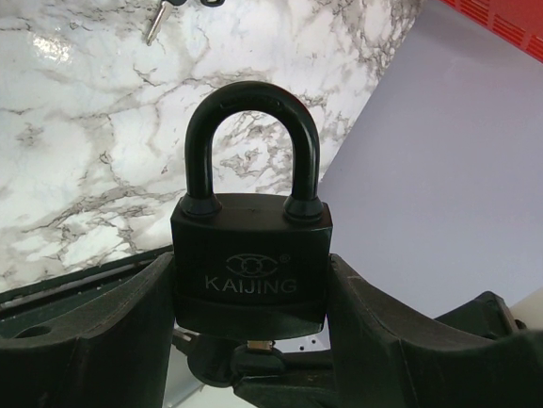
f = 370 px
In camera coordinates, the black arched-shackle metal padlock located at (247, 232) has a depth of 11.3 cm.
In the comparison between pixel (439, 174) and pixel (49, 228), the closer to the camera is pixel (49, 228).
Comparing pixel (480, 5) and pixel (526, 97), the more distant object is pixel (526, 97).
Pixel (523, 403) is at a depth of 3.5 cm.
